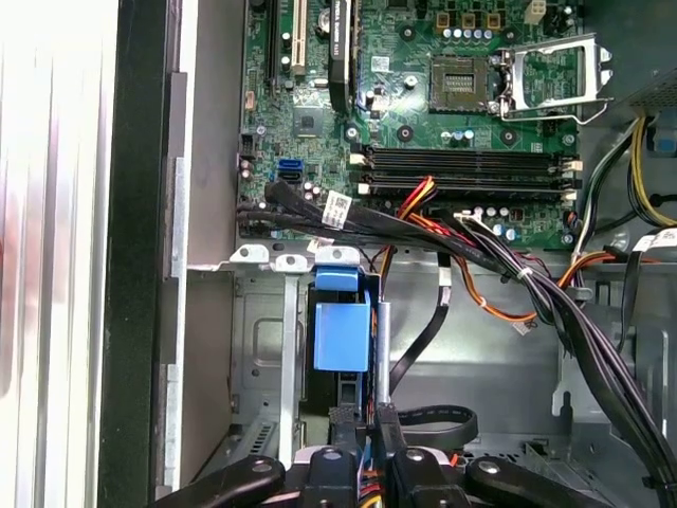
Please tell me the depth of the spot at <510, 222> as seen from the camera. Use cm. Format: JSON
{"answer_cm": 29.9}
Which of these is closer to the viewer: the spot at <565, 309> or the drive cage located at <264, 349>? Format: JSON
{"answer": "spot at <565, 309>"}
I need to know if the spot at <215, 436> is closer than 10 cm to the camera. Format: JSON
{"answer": false}
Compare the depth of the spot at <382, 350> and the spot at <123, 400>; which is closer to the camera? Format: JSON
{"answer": "spot at <123, 400>"}
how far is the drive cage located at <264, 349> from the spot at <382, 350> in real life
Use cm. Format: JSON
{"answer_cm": 16.4}
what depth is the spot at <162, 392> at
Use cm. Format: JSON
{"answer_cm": 15.2}
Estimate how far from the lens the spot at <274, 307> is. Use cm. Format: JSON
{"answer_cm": 31.7}
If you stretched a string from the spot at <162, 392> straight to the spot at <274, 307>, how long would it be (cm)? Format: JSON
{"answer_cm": 16.6}
